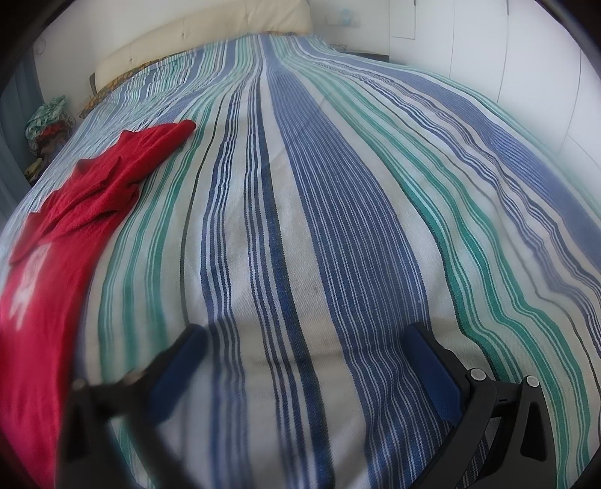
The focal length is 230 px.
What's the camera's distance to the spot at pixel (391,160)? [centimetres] 15.8
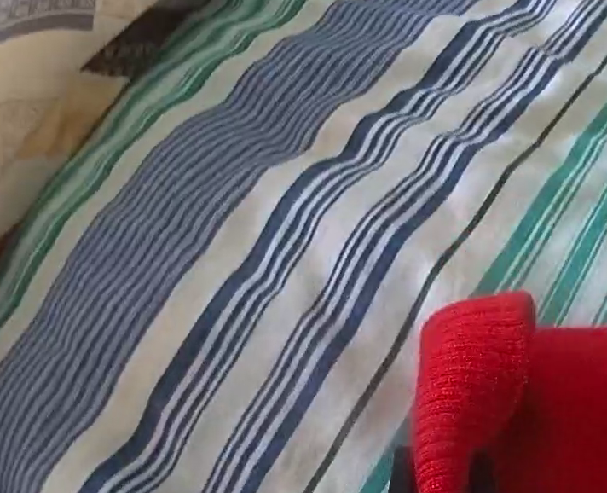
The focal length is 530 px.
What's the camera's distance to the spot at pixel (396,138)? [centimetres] 18.7
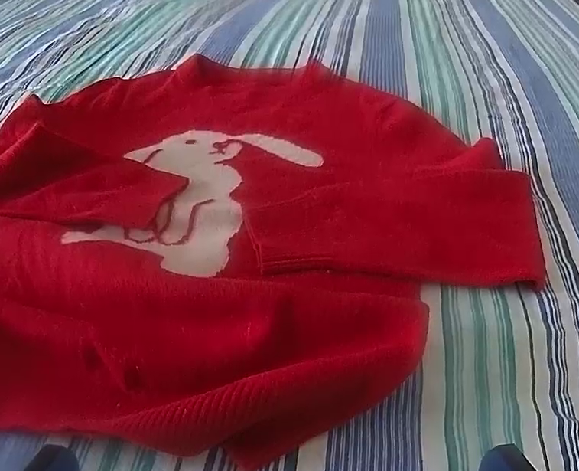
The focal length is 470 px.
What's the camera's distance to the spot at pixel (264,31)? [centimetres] 62.7
